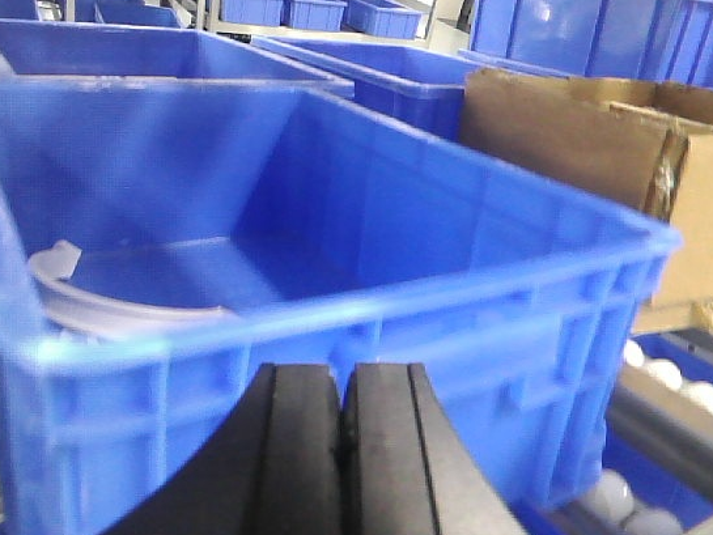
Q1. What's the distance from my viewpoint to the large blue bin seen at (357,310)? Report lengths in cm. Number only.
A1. 23.9

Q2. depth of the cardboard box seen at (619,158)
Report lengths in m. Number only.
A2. 0.600

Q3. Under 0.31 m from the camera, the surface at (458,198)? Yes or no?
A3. No

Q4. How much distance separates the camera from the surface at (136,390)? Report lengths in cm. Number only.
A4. 21.3

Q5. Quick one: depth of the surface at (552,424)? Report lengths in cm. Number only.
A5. 36.5

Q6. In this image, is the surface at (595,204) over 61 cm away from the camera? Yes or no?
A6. No

